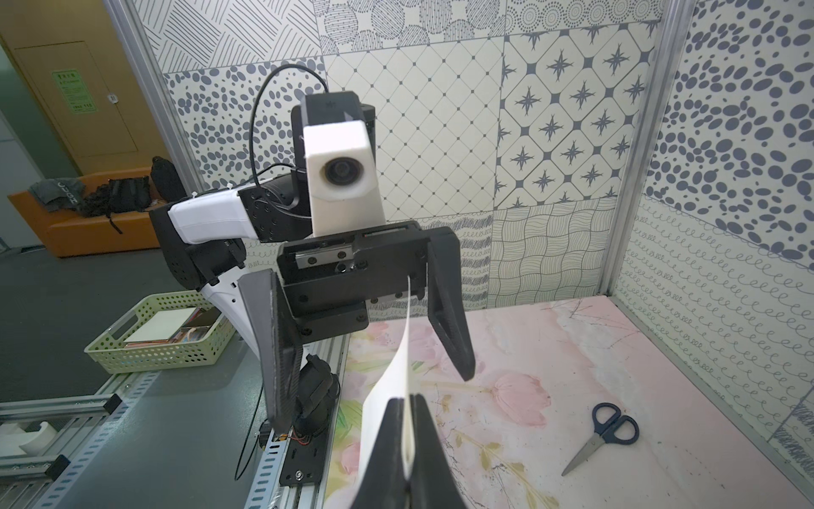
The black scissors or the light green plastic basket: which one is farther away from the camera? the light green plastic basket
